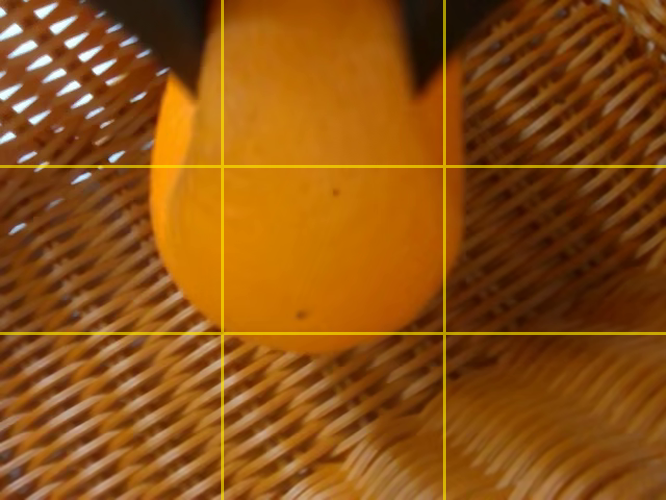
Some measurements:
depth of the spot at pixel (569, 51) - 10 cm.
